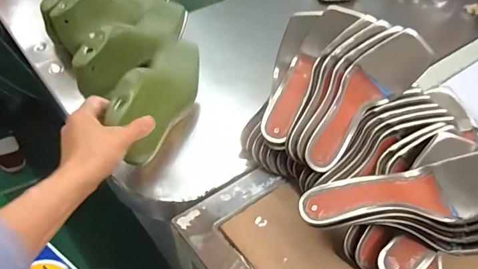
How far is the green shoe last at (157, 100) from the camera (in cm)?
52.3
